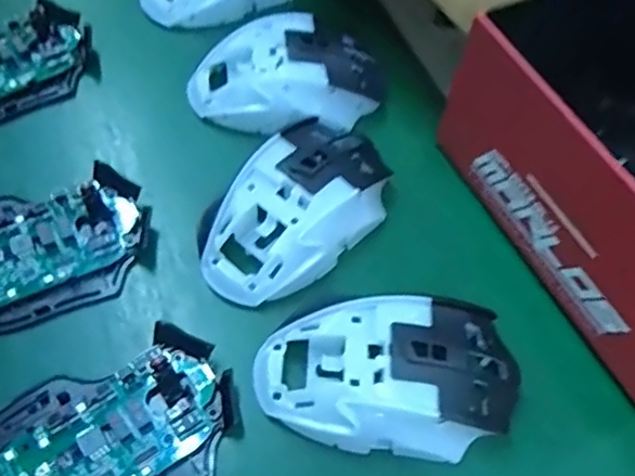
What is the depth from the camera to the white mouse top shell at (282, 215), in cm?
30.5
